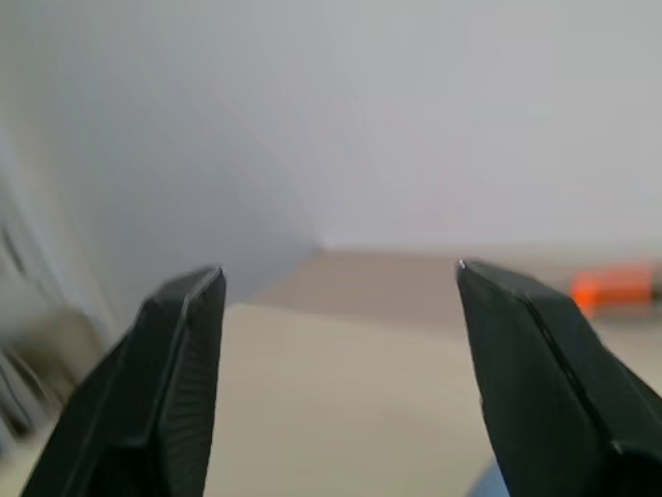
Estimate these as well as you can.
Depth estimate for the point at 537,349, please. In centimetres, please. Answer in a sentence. Measured from the camera, the point at 537,349 is 7.2 cm away.
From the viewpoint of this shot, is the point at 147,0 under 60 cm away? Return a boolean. false
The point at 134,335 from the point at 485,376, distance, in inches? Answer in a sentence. The segment joining the point at 134,335 and the point at 485,376 has a length of 2.3 in.
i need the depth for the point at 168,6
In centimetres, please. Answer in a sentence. Seen from the camera, the point at 168,6 lies at a depth of 82.0 cm.
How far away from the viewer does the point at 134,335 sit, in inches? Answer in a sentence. The camera sees the point at 134,335 at a depth of 2.7 in.
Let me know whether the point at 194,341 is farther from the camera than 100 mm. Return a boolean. false
